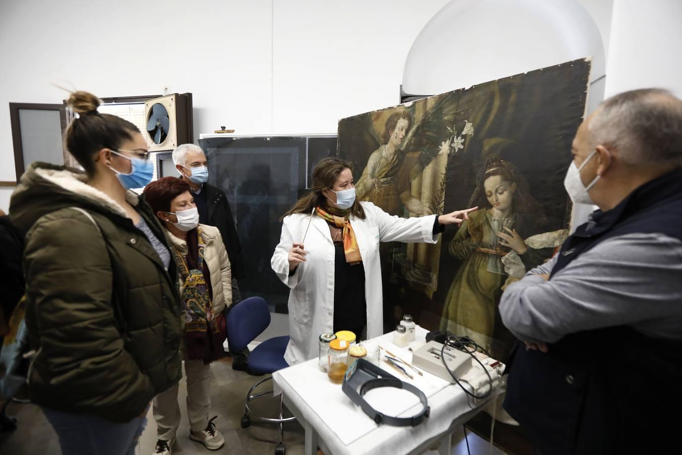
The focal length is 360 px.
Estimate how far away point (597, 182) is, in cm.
88.0
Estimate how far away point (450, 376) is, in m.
1.138
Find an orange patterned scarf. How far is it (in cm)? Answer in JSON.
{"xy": [346, 234], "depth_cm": 155.0}
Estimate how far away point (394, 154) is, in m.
1.728
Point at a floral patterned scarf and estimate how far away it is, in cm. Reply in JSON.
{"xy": [199, 303], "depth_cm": 150.7}
